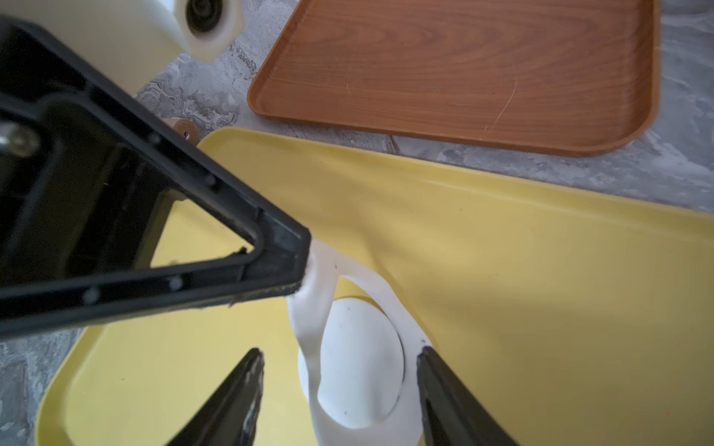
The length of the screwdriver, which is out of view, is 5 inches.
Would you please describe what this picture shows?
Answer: A black gripper is positioned over a yellow tray holding a round white object and a white looped piece, with a brown wood-grain tray behind it on a grey marbled surface.
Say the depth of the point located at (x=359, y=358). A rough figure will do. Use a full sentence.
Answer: The picture puts the point located at (x=359, y=358) at a depth of 147 mm.
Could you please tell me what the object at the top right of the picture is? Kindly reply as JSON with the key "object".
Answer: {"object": "brown wood-grain tray"}
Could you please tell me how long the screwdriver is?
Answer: The screwdriver is 5 inches long.
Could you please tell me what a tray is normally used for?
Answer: Holding or carrying items
